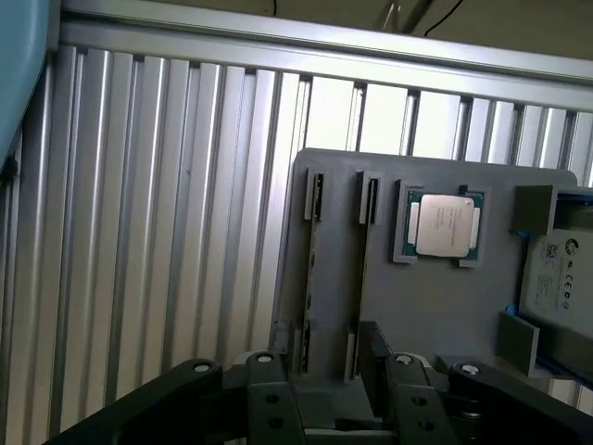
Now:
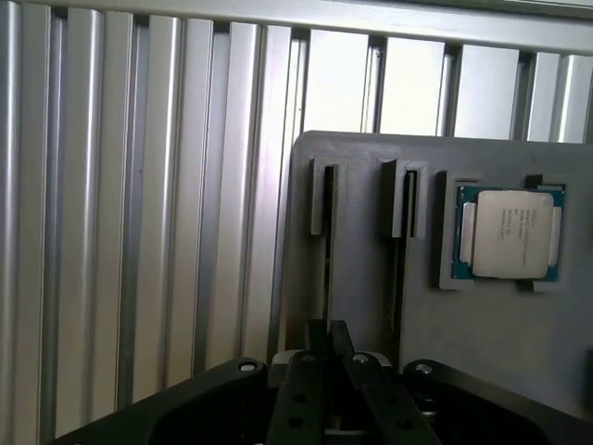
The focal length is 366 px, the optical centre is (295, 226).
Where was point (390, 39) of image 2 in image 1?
[369, 85]
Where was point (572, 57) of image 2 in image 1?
[498, 103]
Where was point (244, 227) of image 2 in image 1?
[259, 213]
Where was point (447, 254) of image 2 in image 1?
[399, 237]
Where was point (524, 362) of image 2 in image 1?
[454, 317]
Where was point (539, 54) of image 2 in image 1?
[475, 99]
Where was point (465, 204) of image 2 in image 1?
[412, 203]
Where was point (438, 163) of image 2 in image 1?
[396, 174]
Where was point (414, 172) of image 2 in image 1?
[375, 180]
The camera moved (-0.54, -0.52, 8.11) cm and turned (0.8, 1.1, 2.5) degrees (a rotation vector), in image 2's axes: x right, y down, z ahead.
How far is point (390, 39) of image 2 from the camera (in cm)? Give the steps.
Match in image 1: (369, 85)
Lens distortion: small
With the camera's turn undone = (369, 85) rotated by (-0.8, -1.1, -2.5) degrees = (355, 88)
Parallax in y = 88 − 39 = 49 px
Pixels from centre = 88 − 226 = -138 px
Depth = (focal length × move down − pixels from centre × move ahead) ÷ parallax = (366 × (-0.52) − (-138) × 8.11) ÷ 49 = (-190.32 − (-1119.18)) ÷ 49 = 928.86 ÷ 49 = 19.0 cm
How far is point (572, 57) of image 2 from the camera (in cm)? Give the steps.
Match in image 1: (498, 103)
Lens distortion: small
With the camera's turn undone = (498, 103) rotated by (-0.8, -1.1, -2.5) degrees = (483, 101)
Parallax in x = 483 − 572 = -89 px
Pixels from centre = 483 − 295 = 188 px
Depth = (focal length × move right − pixels from centre × move ahead) ÷ parallax = (366 × (-0.54) − 188 × 8.11) ÷ (-89) = (-197.64 − 1524.68) ÷ (-89) = -1722.32 ÷ (-89) = 19.4 cm
